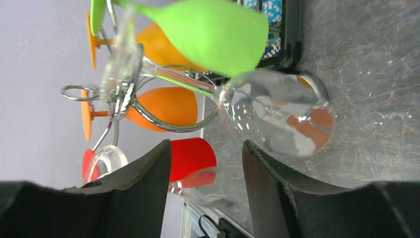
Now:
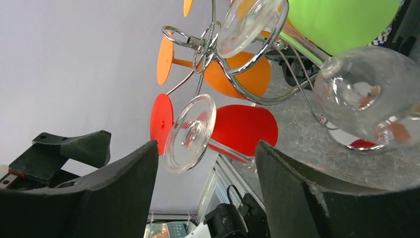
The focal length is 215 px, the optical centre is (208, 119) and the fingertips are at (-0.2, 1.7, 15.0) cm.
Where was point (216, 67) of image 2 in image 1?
[134, 110]
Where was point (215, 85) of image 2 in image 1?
[145, 125]
